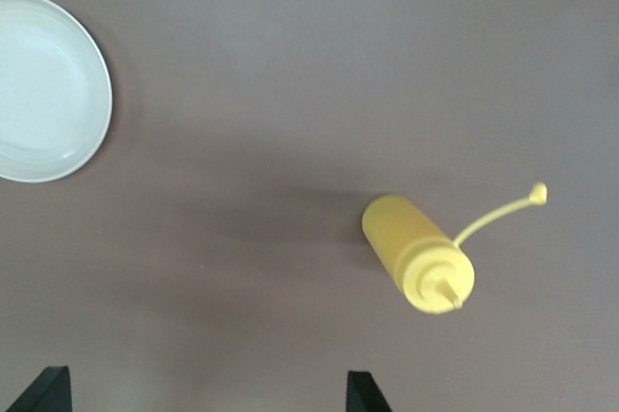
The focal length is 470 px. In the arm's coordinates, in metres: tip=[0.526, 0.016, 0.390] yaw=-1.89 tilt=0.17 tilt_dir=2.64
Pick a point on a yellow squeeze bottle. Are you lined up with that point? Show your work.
Yellow squeeze bottle: pixel (426, 263)
Going straight down, the gripper lands at: (240, 167)
Error right in the picture ≈ 0.157 m
Error up in the picture ≈ -0.049 m
Picture right, in the arm's axes = (cos(yaw), sin(yaw)) = (cos(-1.89), sin(-1.89)) = (-0.314, -0.949)
Picture up, in the arm's axes = (-sin(yaw), cos(yaw)) = (0.949, -0.314)
Move = error right × picture right + error up × picture up = 0.157 × (-0.314, -0.949) + (-0.049) × (0.949, -0.314) = (-0.096, -0.134) m
New position = tip + move = (0.526, 0.016) + (-0.096, -0.134) = (0.430, -0.118) m
Distance to move = √((-0.096)² + (-0.134)²) = 0.165 m
Lined up (within 0.02 m)? 0.165 ≥ 0.02, so no
